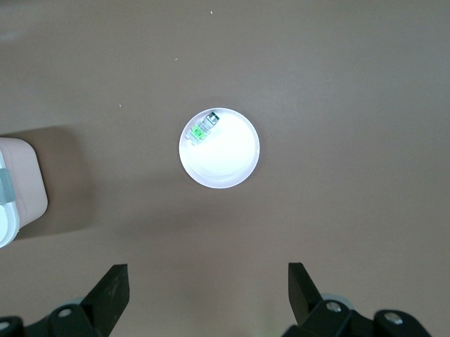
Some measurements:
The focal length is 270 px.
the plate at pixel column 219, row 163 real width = 18.7 cm
